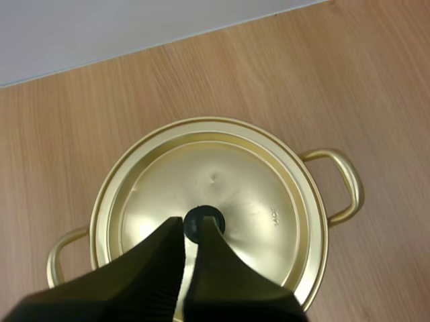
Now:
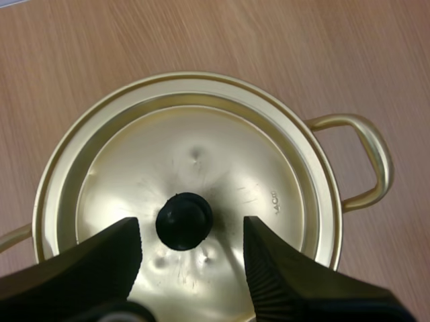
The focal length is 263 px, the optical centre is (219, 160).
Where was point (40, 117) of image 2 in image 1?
[92, 148]
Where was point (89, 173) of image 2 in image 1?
[133, 190]
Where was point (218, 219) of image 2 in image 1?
[229, 226]
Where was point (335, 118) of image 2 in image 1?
[319, 151]
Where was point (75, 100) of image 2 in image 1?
[120, 136]
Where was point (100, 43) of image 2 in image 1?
[142, 94]
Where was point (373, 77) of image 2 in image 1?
[362, 121]
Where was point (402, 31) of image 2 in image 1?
[385, 85]
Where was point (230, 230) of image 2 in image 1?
[238, 235]
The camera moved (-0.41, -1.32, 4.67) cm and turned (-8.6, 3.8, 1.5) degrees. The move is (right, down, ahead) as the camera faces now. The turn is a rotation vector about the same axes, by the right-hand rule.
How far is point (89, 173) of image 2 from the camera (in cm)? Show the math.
In image 1: (133, 190)
Lens distortion: small
Without the rotation = (133, 190) rotated by (8.6, -3.8, -1.5) degrees = (114, 153)
Parallax in x = 114 - 89 = 25 px
Pixels from centre = 114 - 219 = -105 px
Depth = (focal length * move right - pixels from centre * move ahead) / parallax = (263 * (-0.41) - (-105) * 4.67) / 25 = (-107.83 - (-490.35)) / 25 = 382.52 / 25 = 15.3 cm
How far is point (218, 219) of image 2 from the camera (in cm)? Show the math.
In image 1: (229, 226)
Lens distortion: small
Without the rotation = (229, 226) rotated by (8.6, -3.8, -1.5) degrees = (213, 185)
Parallax in y = 185 - 219 = -34 px
Pixels from centre = 185 - 160 = 25 px
Depth = (focal length * move down - pixels from centre * move ahead) / parallax = (263 * (-1.32) - 25 * 4.67) / (-34) = (-347.16 - 116.75) / (-34) = -463.91 / (-34) = 13.6 cm
